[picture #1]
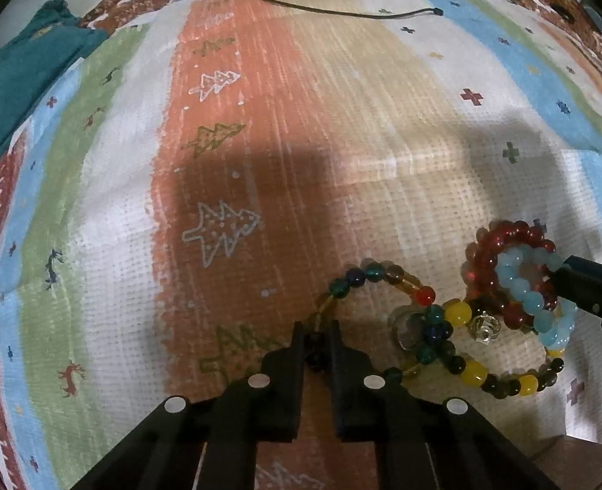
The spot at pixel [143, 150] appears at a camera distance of 159 millimeters.
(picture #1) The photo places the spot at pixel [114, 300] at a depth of 126 millimeters.
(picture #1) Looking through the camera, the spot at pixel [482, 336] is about 106 millimeters away.
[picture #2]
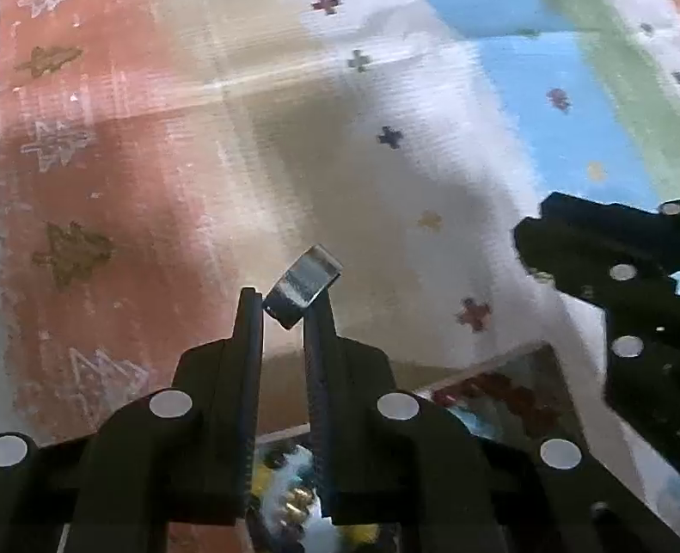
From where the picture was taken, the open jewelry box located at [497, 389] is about 240 millimeters away.
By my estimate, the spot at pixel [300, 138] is 293 millimeters from the camera.
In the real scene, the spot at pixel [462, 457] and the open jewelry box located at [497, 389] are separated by 180 millimeters, point to point.
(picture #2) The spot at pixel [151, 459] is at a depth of 68 millimeters.
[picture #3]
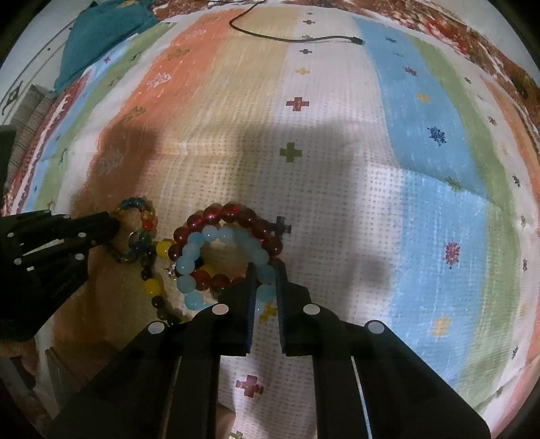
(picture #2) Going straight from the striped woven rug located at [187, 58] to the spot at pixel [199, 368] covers 260 millimeters.
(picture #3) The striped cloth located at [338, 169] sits 139 millimeters from the camera.
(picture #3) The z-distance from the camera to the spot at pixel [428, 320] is 105 millimeters.
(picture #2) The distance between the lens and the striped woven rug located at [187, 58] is 294 millimeters.
